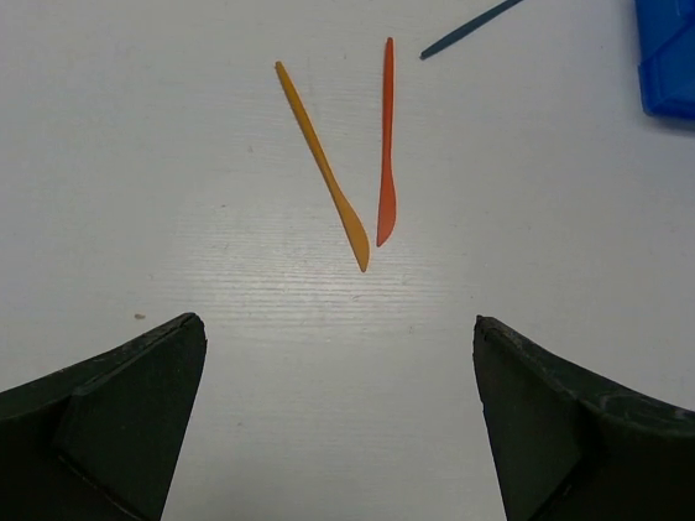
If I'm looking through this camera, how far away is point <249, 499>? About 32.8 cm.
If I'm looking through this camera, how far away is the red-orange knife at <387, 144>? About 40.8 cm.
If I'm looking through this camera, how far away is the dark blue knife at <491, 16>? About 45.8 cm.
If I'm looking through this camera, how far away is the orange knife at <323, 168>? About 39.1 cm.
If I'm looking through this camera, how far away is point <536, 241>? About 40.9 cm.
